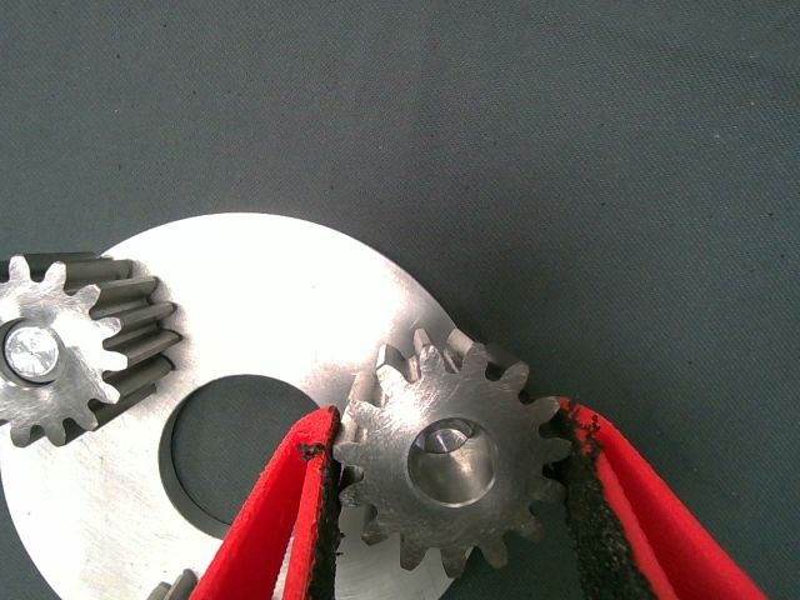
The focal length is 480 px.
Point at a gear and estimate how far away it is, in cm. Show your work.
Position in the image: (468, 494)
Opposite edges: (347, 407), (533, 500)
Apparent size = √((533 − 347)² + (500 − 407)²) = 208 px
Actual size ≈ 3.6 cm
Depth = focal length × actual size ÷ apparent size = 480 × 3.6 ÷ 208 = 8.3 cm
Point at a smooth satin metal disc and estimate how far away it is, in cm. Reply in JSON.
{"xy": [284, 299], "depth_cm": 12.9}
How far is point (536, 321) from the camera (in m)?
0.138
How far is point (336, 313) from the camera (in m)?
0.129
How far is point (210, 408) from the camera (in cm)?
13.8
